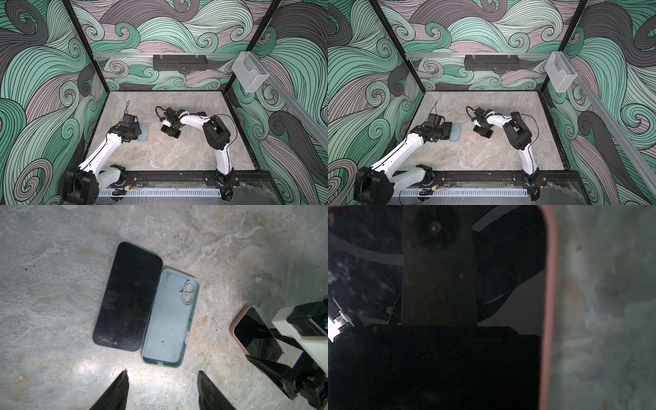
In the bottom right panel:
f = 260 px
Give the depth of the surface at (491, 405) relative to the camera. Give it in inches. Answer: 3.3 inches
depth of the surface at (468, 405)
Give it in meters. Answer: 0.083 meters
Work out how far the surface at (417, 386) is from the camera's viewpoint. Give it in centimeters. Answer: 7.8 centimeters
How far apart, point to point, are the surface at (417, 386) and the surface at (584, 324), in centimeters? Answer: 5.6 centimeters
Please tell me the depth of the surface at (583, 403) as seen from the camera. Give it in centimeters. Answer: 10.2 centimeters
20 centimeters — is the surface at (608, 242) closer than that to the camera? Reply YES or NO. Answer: YES
